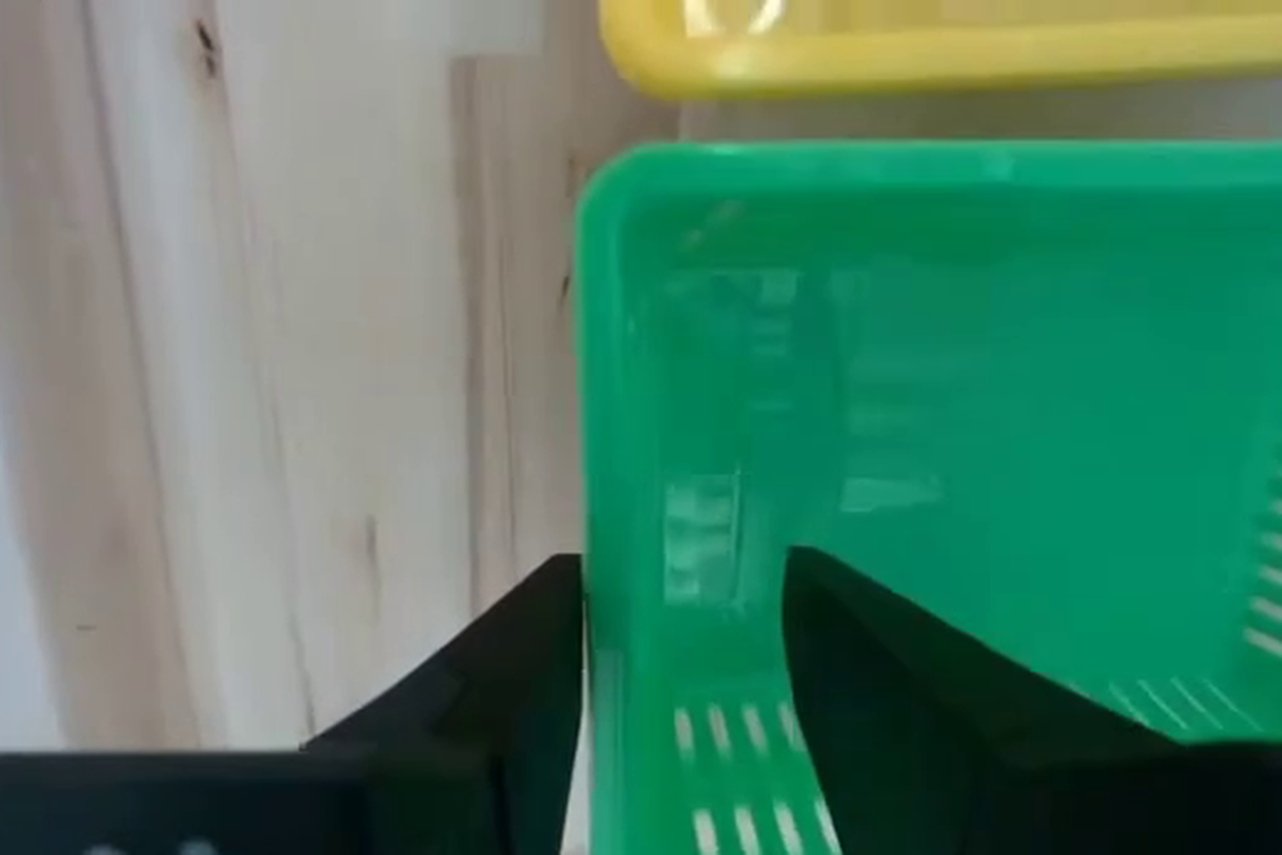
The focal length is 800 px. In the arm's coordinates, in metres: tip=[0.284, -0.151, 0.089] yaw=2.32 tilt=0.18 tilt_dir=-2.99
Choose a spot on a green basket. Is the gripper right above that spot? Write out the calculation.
Green basket: pixel (986, 366)
Spot straight below the gripper: (608, 445)
Error right in the picture ≈ 0.078 m
Error up in the picture ≈ 0.023 m
Picture right, in the arm's axes = (cos(yaw), sin(yaw)) = (cos(2.32), sin(2.32)) = (-0.681, 0.732)
Picture up, in the arm's axes = (-sin(yaw), cos(yaw)) = (-0.732, -0.681)
Move = error right × picture right + error up × picture up = 0.078 × (-0.681, 0.732) + 0.023 × (-0.732, -0.681) = (-0.070, 0.041) m
New position = tip + move = (0.284, -0.151) + (-0.070, 0.041) = (0.214, -0.110) m
Distance to move = √((-0.070)² + 0.041²) = 0.081 m
Lined up (within 0.02 m)? 0.081 ≥ 0.02, so no
